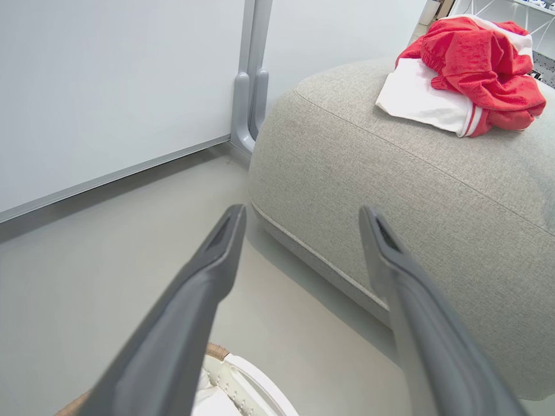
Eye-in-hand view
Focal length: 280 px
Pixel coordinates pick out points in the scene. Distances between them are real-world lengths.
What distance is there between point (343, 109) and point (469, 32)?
I get 0.168 metres.
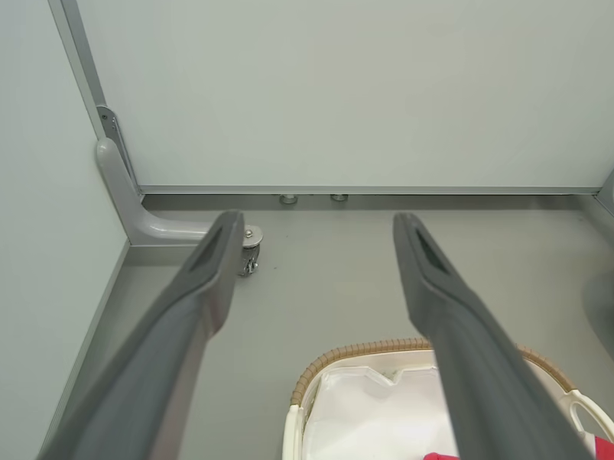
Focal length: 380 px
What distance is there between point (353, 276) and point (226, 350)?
I get 0.245 metres.
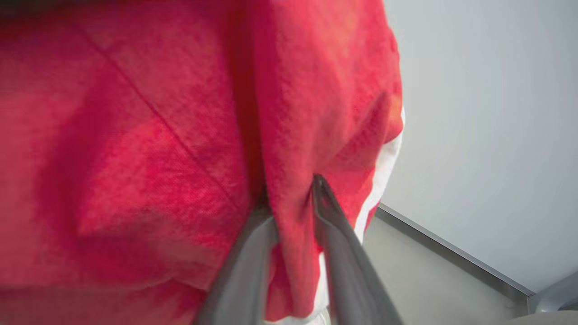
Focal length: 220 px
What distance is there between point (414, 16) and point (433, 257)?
I get 0.634 metres.
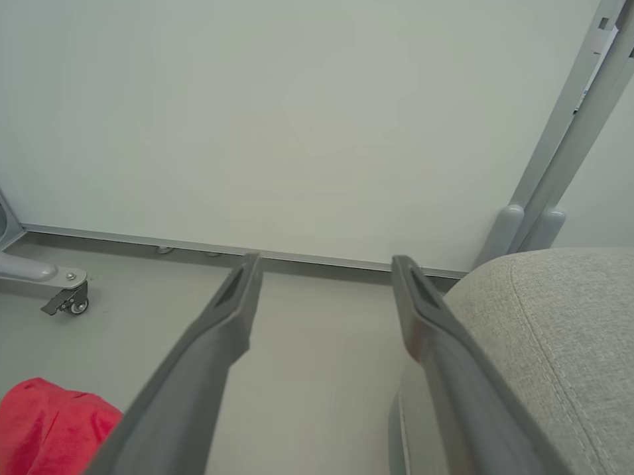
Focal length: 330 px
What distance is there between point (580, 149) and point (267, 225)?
I get 0.507 metres.
